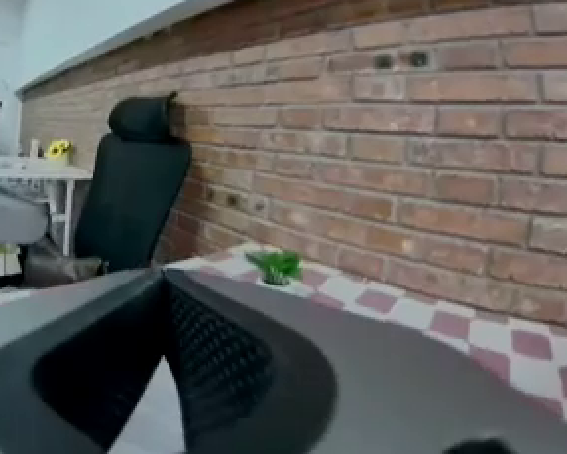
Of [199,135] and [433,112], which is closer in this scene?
[433,112]

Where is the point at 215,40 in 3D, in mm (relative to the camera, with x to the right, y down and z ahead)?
(-186, -580, 808)

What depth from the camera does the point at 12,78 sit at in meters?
2.328

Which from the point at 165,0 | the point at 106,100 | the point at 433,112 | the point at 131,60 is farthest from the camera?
the point at 106,100

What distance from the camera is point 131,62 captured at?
1.082 metres

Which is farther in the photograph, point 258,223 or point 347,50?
point 258,223

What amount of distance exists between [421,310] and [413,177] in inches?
9.56

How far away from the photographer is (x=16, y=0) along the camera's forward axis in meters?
1.958

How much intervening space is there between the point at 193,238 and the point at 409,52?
2.641 ft

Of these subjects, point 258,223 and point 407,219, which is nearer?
point 407,219

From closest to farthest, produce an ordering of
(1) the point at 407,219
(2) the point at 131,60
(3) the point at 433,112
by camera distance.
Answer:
(3) the point at 433,112
(1) the point at 407,219
(2) the point at 131,60

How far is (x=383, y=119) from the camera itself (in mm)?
621

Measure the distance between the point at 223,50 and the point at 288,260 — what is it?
0.670 metres

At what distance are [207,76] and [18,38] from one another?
3.581 metres

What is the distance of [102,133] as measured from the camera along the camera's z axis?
1315 millimetres

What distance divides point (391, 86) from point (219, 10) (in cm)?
59.7

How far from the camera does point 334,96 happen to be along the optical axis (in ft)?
2.178

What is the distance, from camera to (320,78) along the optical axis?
66.9 centimetres

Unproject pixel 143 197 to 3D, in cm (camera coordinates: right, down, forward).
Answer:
(-43.0, -7.7, 87.7)

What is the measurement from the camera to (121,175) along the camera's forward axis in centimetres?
93.4

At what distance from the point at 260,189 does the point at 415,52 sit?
488 mm

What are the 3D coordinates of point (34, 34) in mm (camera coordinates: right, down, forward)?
(-2241, -1700, 1709)

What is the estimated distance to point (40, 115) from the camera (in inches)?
80.90
